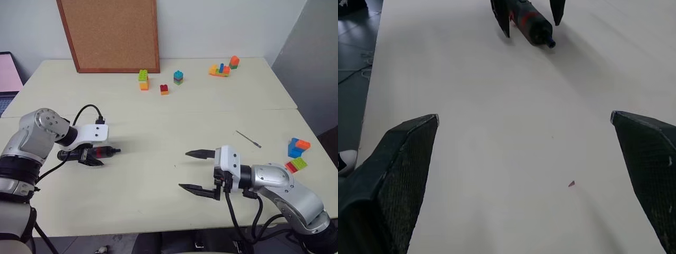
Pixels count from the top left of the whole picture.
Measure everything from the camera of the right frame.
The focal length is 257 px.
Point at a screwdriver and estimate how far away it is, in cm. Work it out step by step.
Position in the image: (527, 17)
Edges: (516, 26), (535, 9)
Size in the image = √((535 - 516)² + (26 - 9)²) = 25 px
Real size ≈ 3.5 cm
Depth = focal length · real size / size in the image = 257 · 3.5 / 25 = 36.0 cm
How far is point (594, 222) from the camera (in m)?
0.17
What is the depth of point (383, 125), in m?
0.24
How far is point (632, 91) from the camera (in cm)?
27.3
